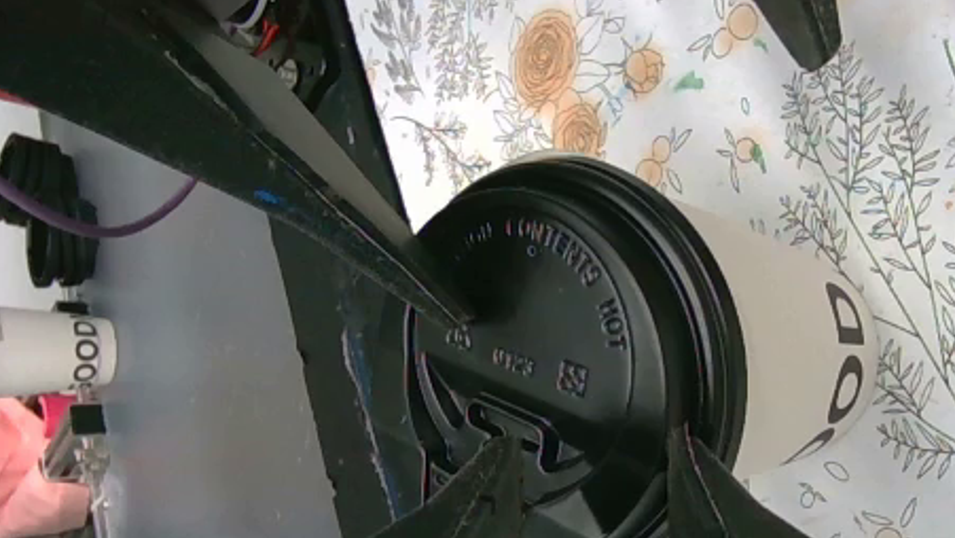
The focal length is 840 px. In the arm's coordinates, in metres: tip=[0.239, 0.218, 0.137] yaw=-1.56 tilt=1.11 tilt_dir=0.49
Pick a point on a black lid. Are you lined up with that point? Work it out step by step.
Black lid: pixel (604, 339)
Where the gripper would land if lowered vertically: (622, 452)
Error right in the picture ≈ -0.003 m
Error up in the picture ≈ 0.021 m
Picture right, in the arm's axes = (cos(yaw), sin(yaw)) = (cos(-1.56), sin(-1.56)) = (0.011, -1.000)
Picture up, in the arm's axes = (-sin(yaw), cos(yaw)) = (1.000, 0.011)
Move = error right × picture right + error up × picture up = -0.003 × (0.011, -1.000) + 0.021 × (1.000, 0.011) = (0.021, 0.003) m
New position = tip + move = (0.239, 0.218) + (0.021, 0.003) = (0.260, 0.221) m
Length of the move = √(0.021² + 0.003²) = 0.021 m
Lined up (within 0.02 m)? 0.021 ≥ 0.02, so no
